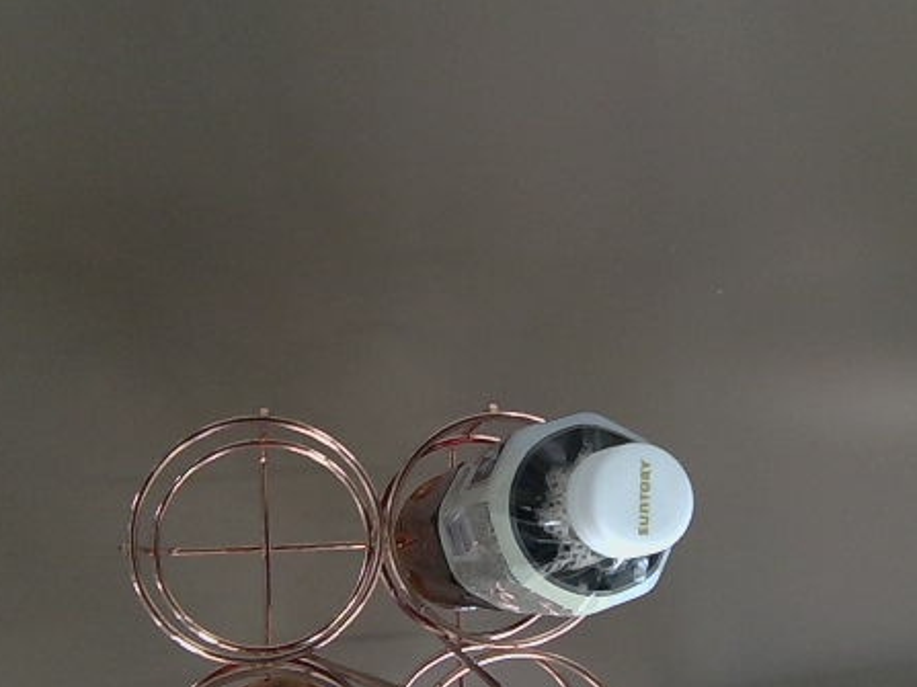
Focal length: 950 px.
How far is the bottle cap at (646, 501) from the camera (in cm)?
28.1
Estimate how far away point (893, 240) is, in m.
0.566
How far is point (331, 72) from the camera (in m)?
0.515
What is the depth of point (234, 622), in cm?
49.6
